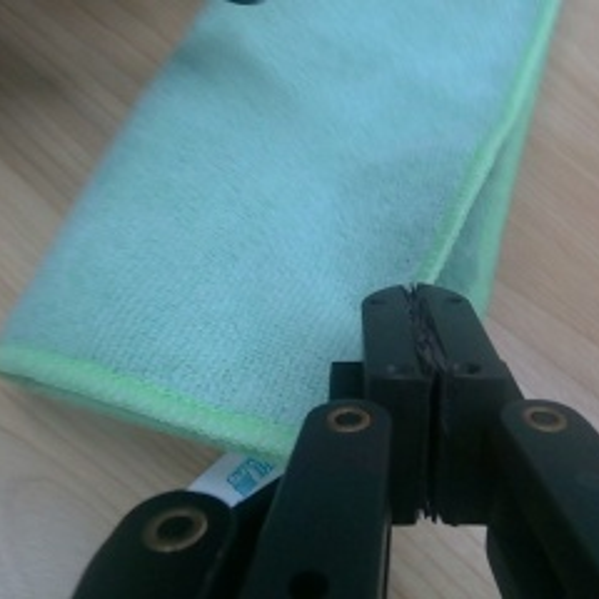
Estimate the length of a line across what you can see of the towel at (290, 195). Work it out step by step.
True span ≈ 12.9 cm
Endpoints: (115, 142), (494, 257)
Span in the image = sqrt((494 - 115)^2 + (257 - 142)^2) = 396 px
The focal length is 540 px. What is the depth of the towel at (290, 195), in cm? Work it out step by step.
Depth = focal length * true span / span in the image = 540 * 12.9 / 396 = 17.6 cm
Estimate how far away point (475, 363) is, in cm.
8.1
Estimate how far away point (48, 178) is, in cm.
18.1
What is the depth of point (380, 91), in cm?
18.8
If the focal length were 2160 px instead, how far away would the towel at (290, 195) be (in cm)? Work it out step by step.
Depth = focal length * true span / span in the image = 2160 * 12.9 / 396 = 70.4 cm
